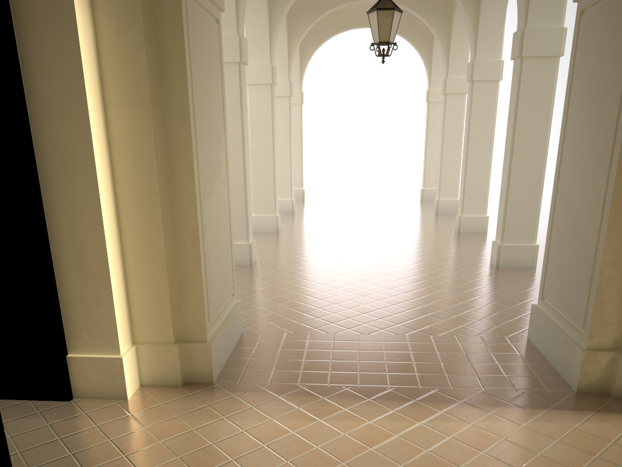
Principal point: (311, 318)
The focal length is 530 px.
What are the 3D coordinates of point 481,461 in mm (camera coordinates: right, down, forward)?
(1278, 1074, 3989)

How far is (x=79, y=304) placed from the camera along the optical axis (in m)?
4.77

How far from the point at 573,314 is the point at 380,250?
21.6 ft

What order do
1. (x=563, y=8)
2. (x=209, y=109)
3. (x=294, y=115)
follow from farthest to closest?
(x=294, y=115)
(x=563, y=8)
(x=209, y=109)

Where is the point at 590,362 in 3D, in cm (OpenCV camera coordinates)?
(260, 41, 495)

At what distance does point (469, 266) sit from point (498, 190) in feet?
52.7

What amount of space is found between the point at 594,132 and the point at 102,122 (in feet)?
14.3

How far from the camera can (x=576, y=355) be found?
506cm

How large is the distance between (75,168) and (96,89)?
0.67 m

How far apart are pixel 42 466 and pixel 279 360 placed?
257cm

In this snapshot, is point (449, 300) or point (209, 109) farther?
point (449, 300)

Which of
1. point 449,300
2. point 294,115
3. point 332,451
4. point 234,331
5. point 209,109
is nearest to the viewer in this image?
point 332,451

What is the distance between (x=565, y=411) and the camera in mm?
4714

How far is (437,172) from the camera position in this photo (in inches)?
806

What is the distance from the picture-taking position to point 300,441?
4.28 m

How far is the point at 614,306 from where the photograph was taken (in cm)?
481

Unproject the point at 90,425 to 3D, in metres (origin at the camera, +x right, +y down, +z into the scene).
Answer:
(-1.88, 0.92, 4.54)

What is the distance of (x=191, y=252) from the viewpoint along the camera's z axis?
4949 mm

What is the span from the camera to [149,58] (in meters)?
4.41

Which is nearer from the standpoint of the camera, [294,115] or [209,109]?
[209,109]

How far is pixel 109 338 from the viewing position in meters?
4.85

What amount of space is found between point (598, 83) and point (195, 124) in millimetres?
3644

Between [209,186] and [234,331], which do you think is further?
[234,331]
